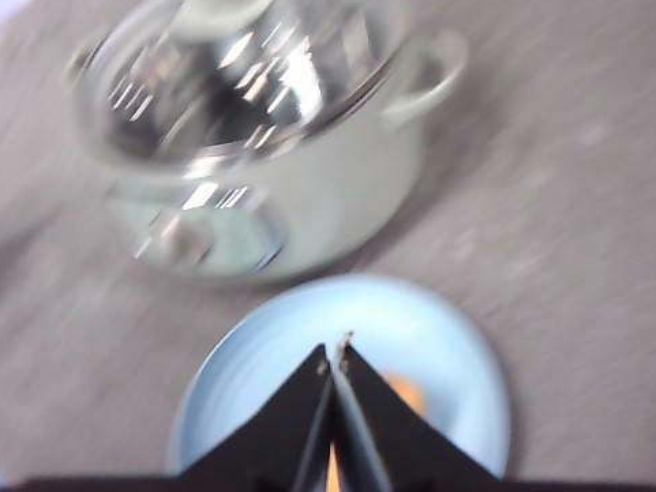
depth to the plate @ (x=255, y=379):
16.4 inches
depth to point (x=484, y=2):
25.2 inches
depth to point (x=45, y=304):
19.8 inches
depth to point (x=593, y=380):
14.8 inches
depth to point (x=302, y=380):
4.3 inches
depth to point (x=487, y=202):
18.8 inches
